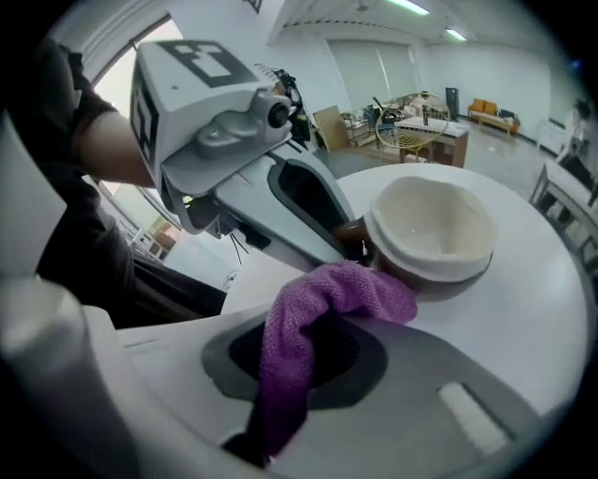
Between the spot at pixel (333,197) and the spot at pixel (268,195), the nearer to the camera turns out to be the spot at pixel (268,195).
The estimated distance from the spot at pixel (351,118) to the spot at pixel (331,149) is 0.79 m.
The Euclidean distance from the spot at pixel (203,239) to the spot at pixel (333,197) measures 2.54 m.
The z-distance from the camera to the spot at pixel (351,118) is 2.27 m.
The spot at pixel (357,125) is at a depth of 2.39 m.
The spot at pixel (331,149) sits 2.56 m from the camera.
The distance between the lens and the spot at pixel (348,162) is 1.86 m.
